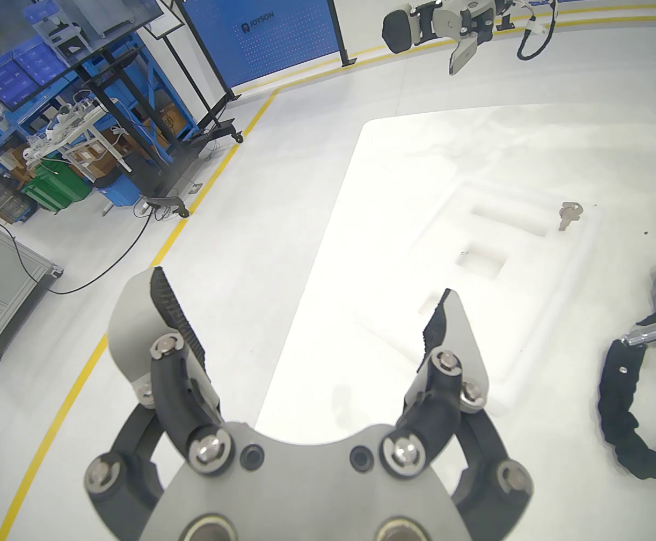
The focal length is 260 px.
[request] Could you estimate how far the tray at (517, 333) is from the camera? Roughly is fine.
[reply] 27 centimetres
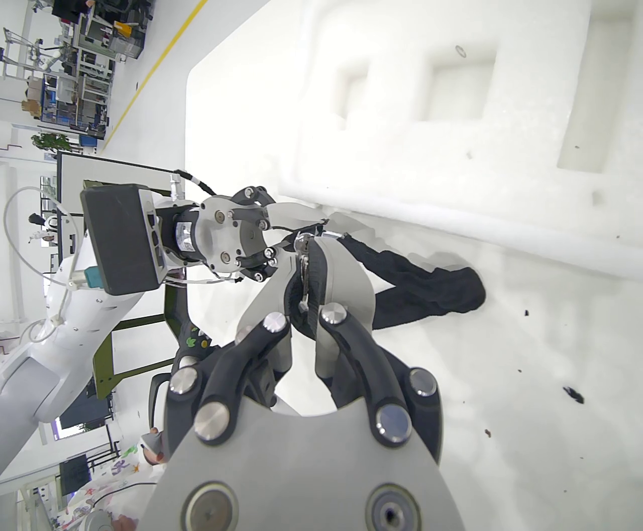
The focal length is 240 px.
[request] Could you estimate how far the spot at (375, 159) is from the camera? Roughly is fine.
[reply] 20 centimetres
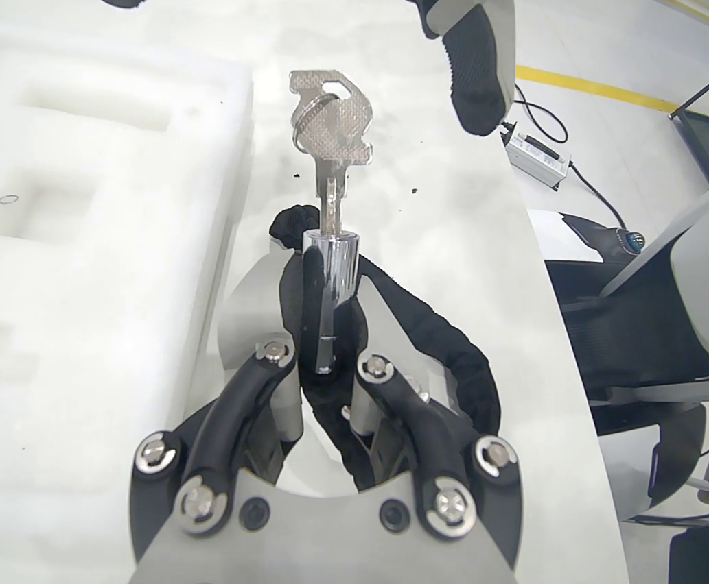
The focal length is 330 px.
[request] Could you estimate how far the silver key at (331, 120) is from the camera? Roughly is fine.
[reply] 9 centimetres
